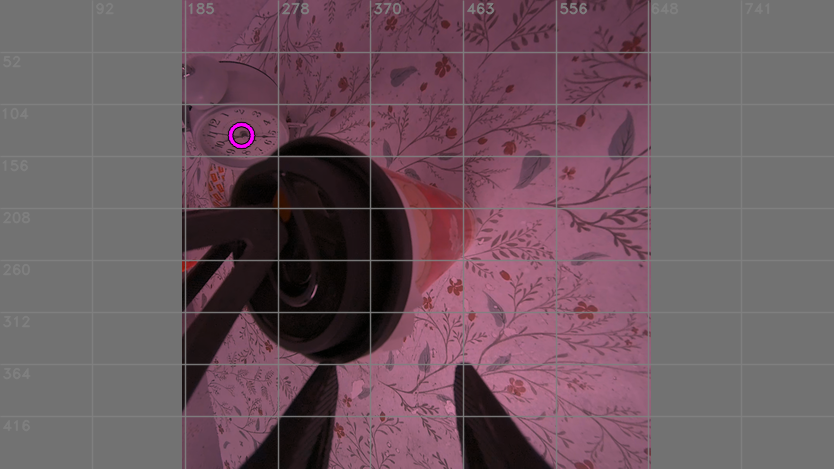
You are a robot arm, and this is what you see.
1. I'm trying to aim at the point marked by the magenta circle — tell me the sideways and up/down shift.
left by 190 millimeters / up by 41 millimeters
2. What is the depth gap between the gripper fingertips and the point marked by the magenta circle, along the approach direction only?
around 270 millimeters
